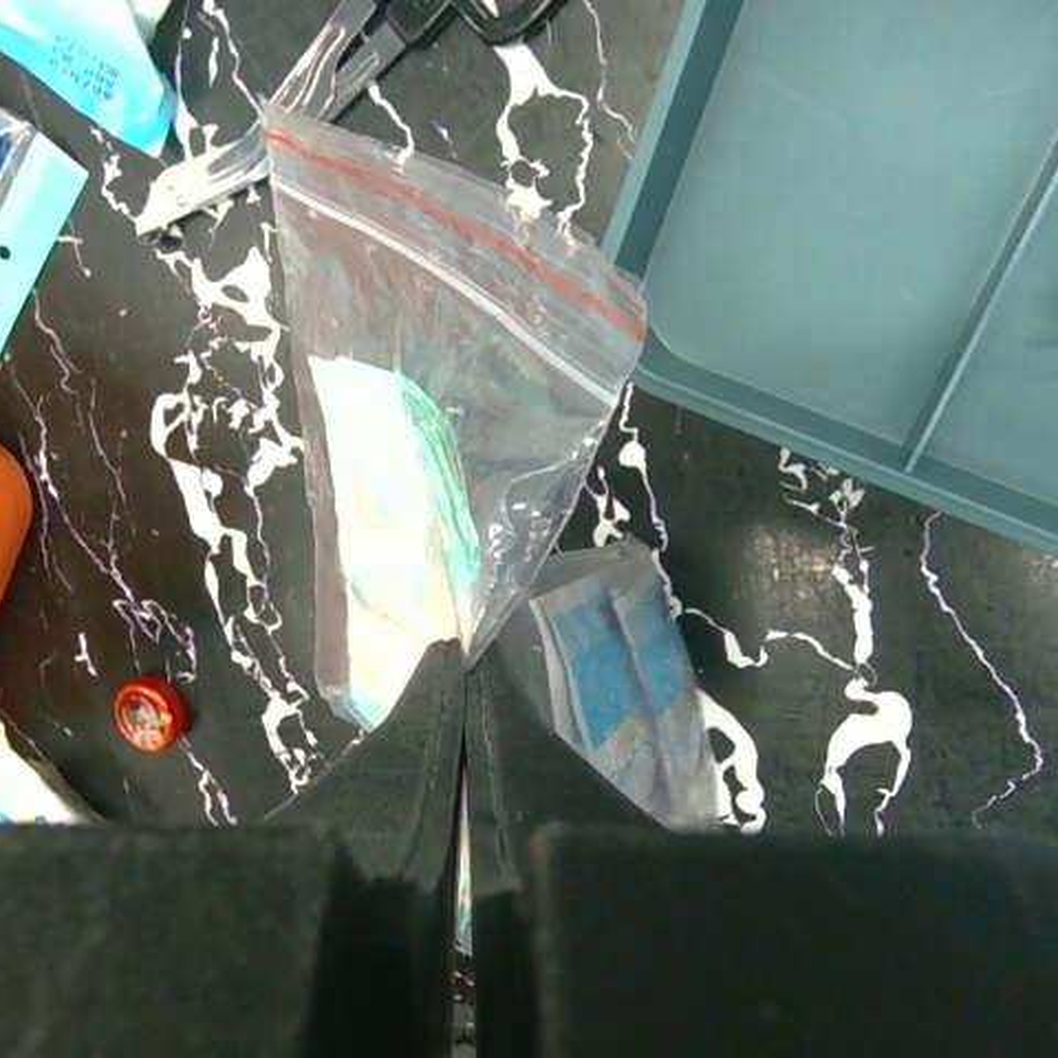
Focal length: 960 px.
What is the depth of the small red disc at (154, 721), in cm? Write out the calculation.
Physical size ≈ 2.6 cm
Opposite edges: (133, 678), (167, 747)
Size in pixels = √((167 - 133)² + (747 - 678)²) = 77 px
Distance = focal length × physical size / size in pixels = 960 × 2.6 / 77 = 32.4 cm
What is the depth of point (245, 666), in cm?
31.6
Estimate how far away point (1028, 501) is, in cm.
21.0
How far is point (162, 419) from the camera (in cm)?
30.3
